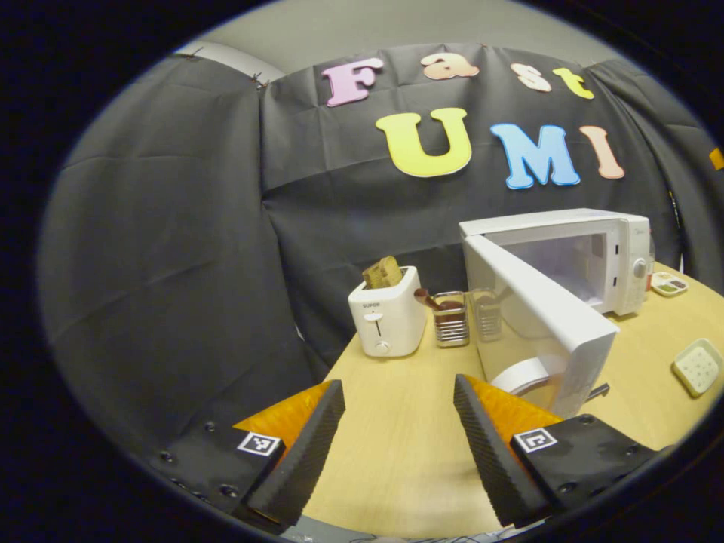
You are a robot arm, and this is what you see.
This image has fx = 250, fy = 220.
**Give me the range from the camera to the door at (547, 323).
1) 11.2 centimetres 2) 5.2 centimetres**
1)

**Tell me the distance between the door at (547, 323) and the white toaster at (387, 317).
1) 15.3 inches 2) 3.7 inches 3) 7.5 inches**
1)

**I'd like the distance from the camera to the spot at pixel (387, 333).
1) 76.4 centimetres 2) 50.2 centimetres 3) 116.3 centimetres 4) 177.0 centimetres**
2)

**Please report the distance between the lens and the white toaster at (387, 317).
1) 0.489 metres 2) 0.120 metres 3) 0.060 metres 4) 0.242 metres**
1)

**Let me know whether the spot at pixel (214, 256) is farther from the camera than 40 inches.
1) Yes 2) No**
2)

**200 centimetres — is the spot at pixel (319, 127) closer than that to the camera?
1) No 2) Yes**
2)

